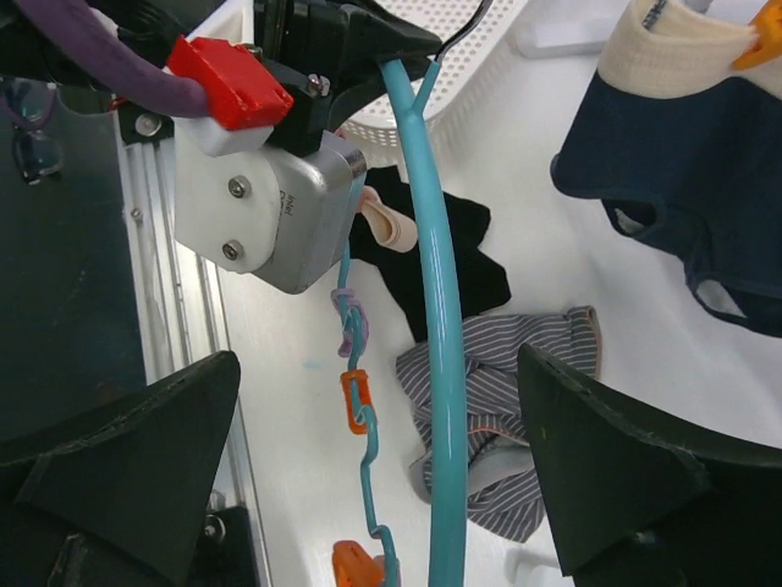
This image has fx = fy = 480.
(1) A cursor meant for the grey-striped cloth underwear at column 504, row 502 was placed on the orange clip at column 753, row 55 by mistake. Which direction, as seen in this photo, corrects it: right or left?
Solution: Left.
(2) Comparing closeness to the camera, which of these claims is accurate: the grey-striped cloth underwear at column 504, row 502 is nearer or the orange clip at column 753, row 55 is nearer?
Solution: The orange clip is nearer.
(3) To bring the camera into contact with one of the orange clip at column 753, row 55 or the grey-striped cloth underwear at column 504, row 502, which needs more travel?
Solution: The grey-striped cloth underwear.
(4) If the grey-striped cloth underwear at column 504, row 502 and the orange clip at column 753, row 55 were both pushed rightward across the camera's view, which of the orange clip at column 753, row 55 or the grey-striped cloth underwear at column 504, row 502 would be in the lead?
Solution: The orange clip.
